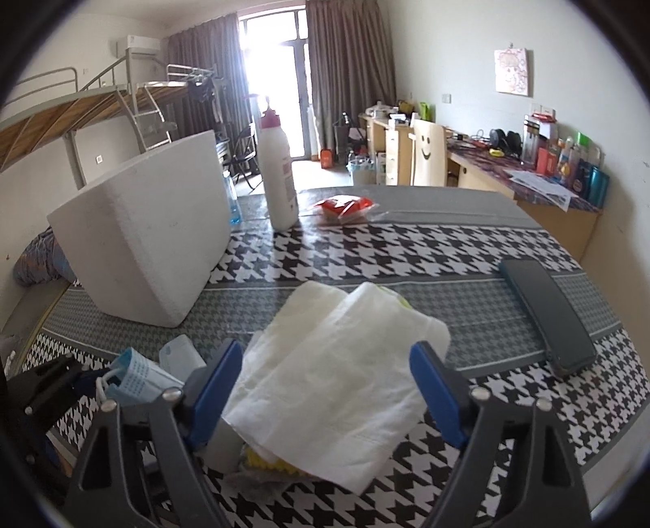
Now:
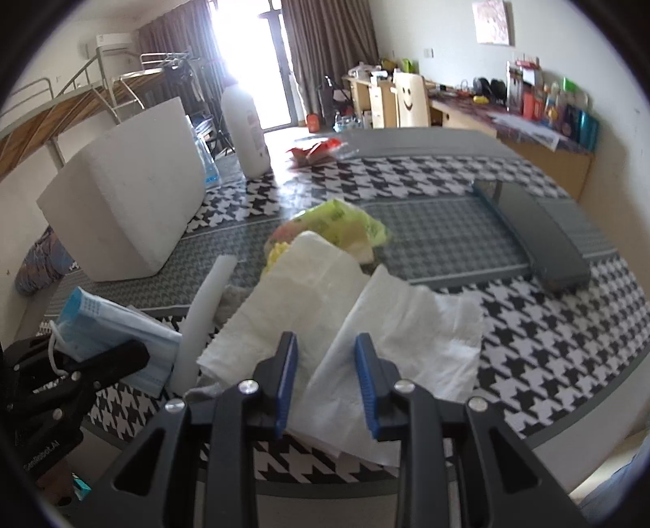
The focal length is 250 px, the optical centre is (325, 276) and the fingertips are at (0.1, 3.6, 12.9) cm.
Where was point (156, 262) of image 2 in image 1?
[178, 315]
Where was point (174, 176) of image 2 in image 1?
[199, 221]
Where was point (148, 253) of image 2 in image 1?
[170, 305]
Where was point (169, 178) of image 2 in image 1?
[194, 223]
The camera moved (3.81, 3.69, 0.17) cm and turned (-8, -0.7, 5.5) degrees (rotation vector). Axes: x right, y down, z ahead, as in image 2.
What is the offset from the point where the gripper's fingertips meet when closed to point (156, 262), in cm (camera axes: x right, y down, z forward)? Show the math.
Same point in image 1: (178, 315)
Lens distortion: too large to triangulate
Depth by eye ≈ 22.1 cm
Right of the camera ≈ -18.0 cm
Down from the camera ≈ -1.5 cm
Offset = (right, down, depth) − fingertips = (-18.0, -1.5, 22.1) − (0.1, 3.6, 12.9) = (-18.1, -5.1, 9.2) cm
Between the fingers? no
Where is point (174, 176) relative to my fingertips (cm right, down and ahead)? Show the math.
Same point in image 1: (199, 221)
Lens distortion: too large to triangulate
Depth by eye ≈ 24.4 cm
Right of the camera ≈ -18.4 cm
Down from the camera ≈ -12.2 cm
Offset = (right, down, depth) − fingertips = (-18.4, -12.2, 24.4) − (0.1, 3.6, 12.9) = (-18.5, -15.8, 11.5) cm
Between the fingers? no
